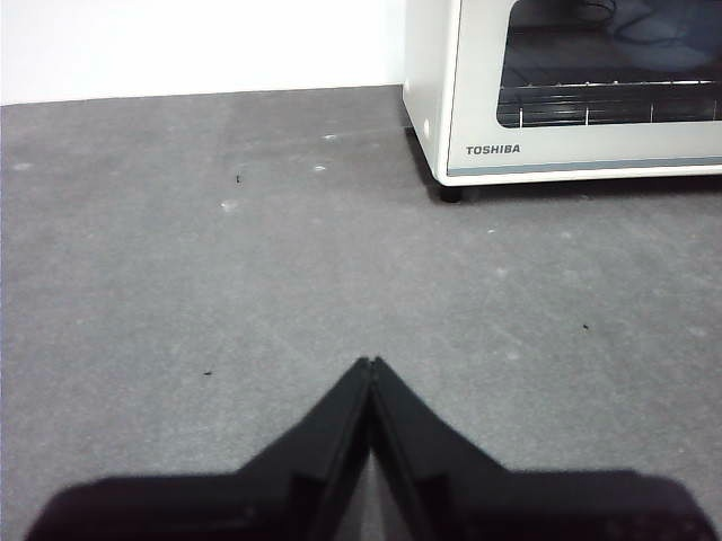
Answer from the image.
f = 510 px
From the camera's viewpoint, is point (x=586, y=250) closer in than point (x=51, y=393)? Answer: No
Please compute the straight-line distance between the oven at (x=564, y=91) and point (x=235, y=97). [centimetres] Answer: 42.1 cm
